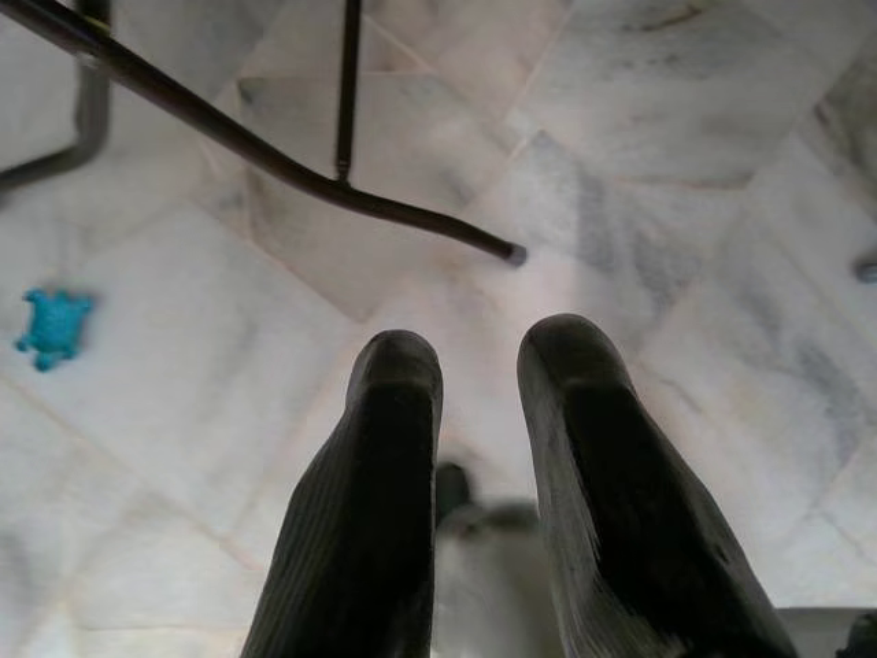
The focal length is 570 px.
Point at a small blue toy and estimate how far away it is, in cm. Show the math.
Location: (54, 325)
Opposite edges: (46, 371), (61, 289)
Size in the image = sqrt((61 - 46)**2 + (371 - 289)**2) = 83 px
Actual size ~ 9.2 cm
Depth = focal length * actual size / size in the image = 570 * 9.2 / 83 = 63.2 cm
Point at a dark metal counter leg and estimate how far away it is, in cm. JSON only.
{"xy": [276, 152], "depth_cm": 44.8}
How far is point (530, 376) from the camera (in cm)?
9.6
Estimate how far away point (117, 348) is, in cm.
63.6
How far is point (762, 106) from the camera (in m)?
0.789
